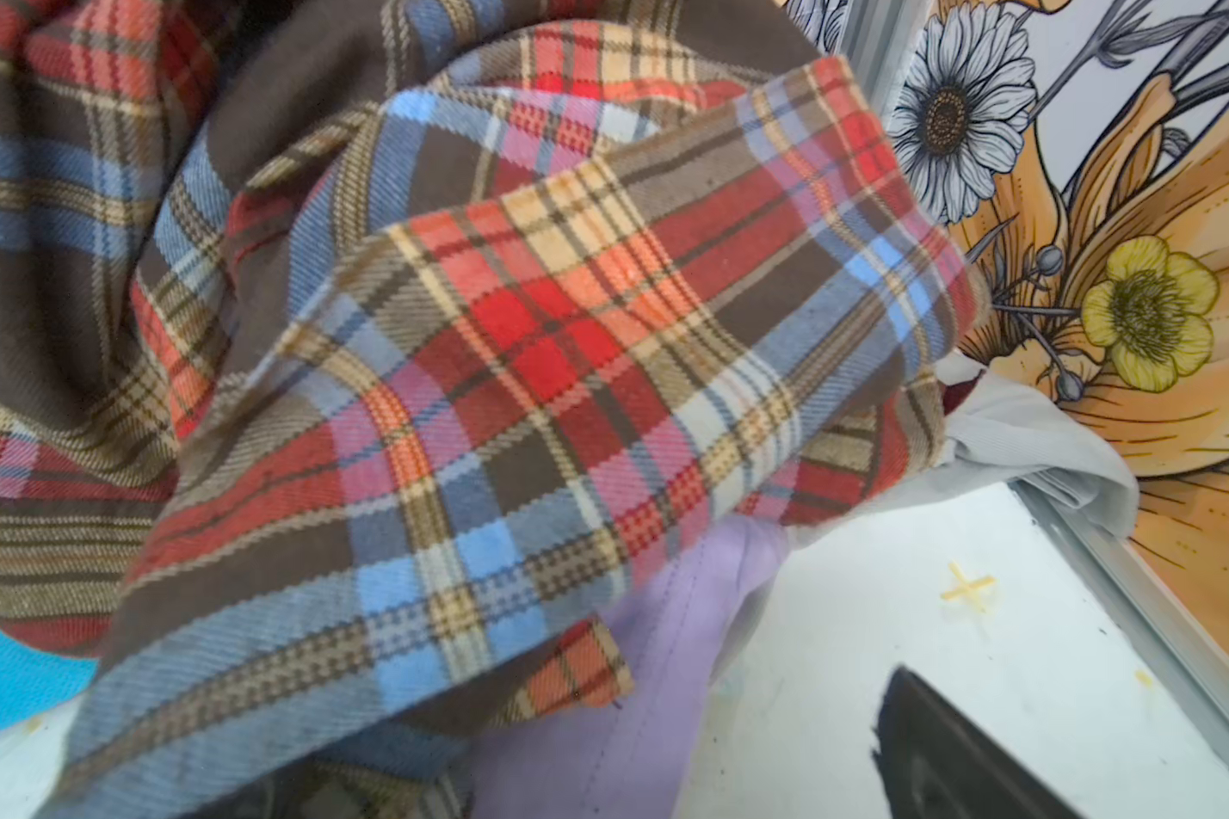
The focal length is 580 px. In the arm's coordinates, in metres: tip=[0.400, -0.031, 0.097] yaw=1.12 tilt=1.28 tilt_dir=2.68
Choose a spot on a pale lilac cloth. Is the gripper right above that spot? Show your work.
Pale lilac cloth: at (576, 778)
Where the gripper would land: (581, 792)
Error right in the picture ≈ -0.001 m
Error up in the picture ≈ 0.003 m
Picture right, in the arm's axes = (cos(yaw), sin(yaw)) = (cos(1.12), sin(1.12)) = (0.436, 0.900)
Picture up, in the arm's axes = (-sin(yaw), cos(yaw)) = (-0.900, 0.436)
Move = error right × picture right + error up × picture up = -0.001 × (0.436, 0.900) + 0.003 × (-0.900, 0.436) = (-0.003, 0.000) m
Target = tip + move = (0.400, -0.031) + (-0.003, 0.000) = (0.397, -0.031) m
Length of the move = √((-0.003)² + 0.000²) = 0.003 m
Lined up (within 0.02 m)? 0.003 < 0.02, so yes
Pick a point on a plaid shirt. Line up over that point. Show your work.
Plaid shirt: at (616, 316)
Where the gripper would land: (581, 792)
Error right in the picture ≈ 0.004 m
Error up in the picture ≈ 0.038 m
Picture right, in the arm's axes = (cos(yaw), sin(yaw)) = (cos(1.12), sin(1.12)) = (0.436, 0.900)
Picture up, in the arm's axes = (-sin(yaw), cos(yaw)) = (-0.900, 0.436)
Move = error right × picture right + error up × picture up = 0.004 × (0.436, 0.900) + 0.038 × (-0.900, 0.436) = (-0.032, 0.020) m
Target = tip + move = (0.400, -0.031) + (-0.032, 0.020) = (0.368, -0.011) m
Length of the move = √((-0.032)² + 0.020²) = 0.038 m
Lined up to begin with (within 0.02 m)? 0.038 ≥ 0.02, so no
